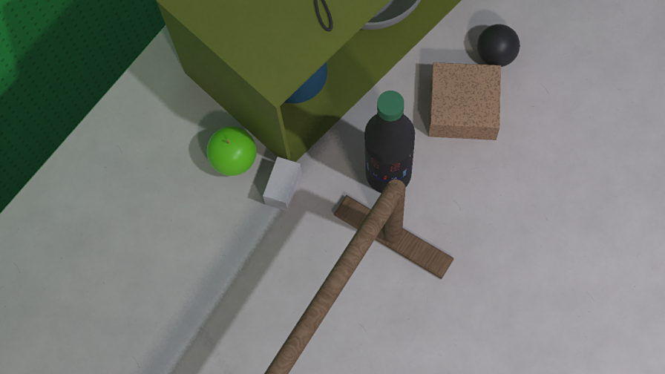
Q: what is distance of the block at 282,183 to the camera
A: about 4.6 feet
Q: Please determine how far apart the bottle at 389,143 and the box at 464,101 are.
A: about 0.6 feet
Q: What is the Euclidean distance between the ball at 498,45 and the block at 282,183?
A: about 1.1 feet
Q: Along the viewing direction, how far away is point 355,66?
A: about 4.8 feet
